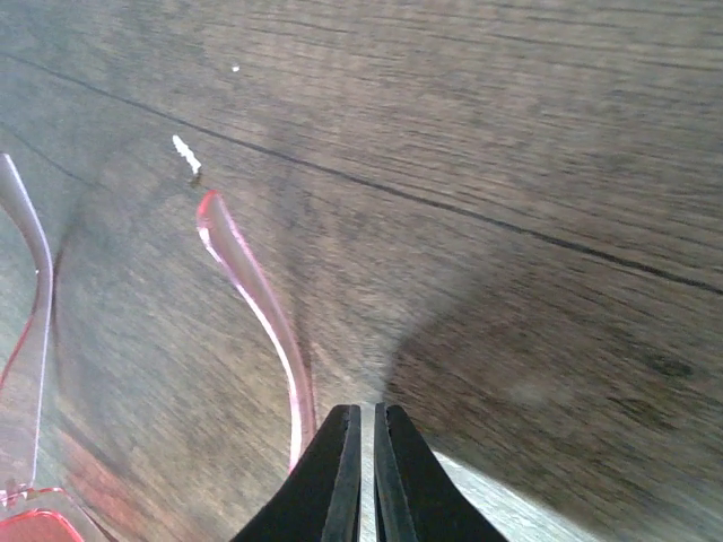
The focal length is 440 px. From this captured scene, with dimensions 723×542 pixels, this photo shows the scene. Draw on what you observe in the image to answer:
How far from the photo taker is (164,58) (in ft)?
0.410

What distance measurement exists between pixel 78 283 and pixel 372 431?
132 millimetres

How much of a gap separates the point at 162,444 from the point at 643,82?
169mm

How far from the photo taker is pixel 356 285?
0.333 ft

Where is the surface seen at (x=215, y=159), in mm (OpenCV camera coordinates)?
(-39, -30, 120)

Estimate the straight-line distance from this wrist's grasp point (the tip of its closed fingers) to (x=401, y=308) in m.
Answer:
0.027

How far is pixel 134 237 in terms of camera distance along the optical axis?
5.69 inches

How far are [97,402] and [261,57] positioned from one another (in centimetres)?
14.8

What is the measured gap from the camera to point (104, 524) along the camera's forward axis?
186 millimetres

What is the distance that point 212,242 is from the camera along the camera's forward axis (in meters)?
0.123

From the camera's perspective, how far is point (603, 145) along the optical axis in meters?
0.072

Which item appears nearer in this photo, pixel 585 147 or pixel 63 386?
pixel 585 147

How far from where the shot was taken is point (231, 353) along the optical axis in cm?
12.8

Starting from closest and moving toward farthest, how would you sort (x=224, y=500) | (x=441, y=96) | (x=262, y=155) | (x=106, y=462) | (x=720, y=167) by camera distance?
(x=720, y=167), (x=441, y=96), (x=262, y=155), (x=224, y=500), (x=106, y=462)

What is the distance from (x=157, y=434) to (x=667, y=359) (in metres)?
0.154

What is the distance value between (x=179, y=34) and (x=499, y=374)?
0.120 meters

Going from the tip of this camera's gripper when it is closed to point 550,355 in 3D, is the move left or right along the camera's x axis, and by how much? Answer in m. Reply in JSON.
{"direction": "right", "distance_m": 0.034}

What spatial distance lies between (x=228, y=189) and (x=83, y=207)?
7.6cm

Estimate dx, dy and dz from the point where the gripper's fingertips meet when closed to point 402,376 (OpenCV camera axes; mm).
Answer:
(8, -11, 3)

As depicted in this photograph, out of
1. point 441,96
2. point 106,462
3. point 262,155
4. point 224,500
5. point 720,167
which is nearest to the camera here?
point 720,167

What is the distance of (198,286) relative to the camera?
131mm

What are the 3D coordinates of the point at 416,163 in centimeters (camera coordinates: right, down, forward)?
(1.2, -2.2, 9.0)

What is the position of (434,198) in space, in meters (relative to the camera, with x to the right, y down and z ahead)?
(0.015, -0.015, 0.089)

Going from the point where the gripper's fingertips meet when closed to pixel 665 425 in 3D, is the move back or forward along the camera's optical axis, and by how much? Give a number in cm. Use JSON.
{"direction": "back", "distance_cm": 2.2}

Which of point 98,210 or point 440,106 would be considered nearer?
point 440,106

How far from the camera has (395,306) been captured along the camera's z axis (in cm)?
9.7

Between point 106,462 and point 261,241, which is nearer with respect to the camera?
point 261,241
